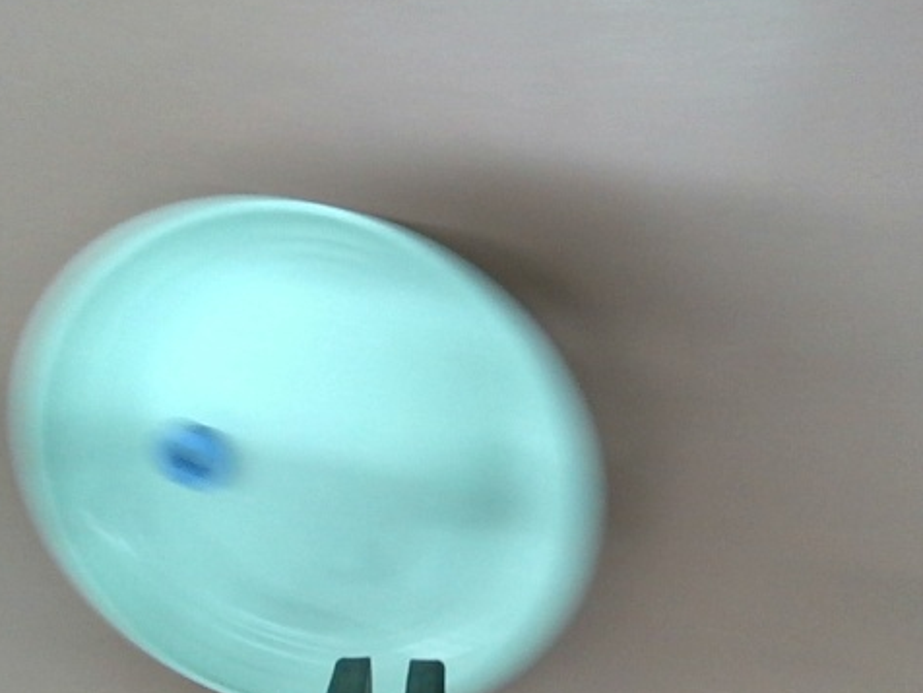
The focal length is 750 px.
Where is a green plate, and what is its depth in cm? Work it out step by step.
Pixel: (301, 447)
Opposite edges: (15, 361), (593, 554)
Apparent size = √((593 − 15)² + (554 − 361)²) = 609 px
Actual size ≈ 23.2 cm
Distance = focal length × actual size / apparent size = 750 × 23.2 / 609 = 28.6 cm
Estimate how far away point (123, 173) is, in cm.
25.2
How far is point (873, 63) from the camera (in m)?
0.208
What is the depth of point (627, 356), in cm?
25.1
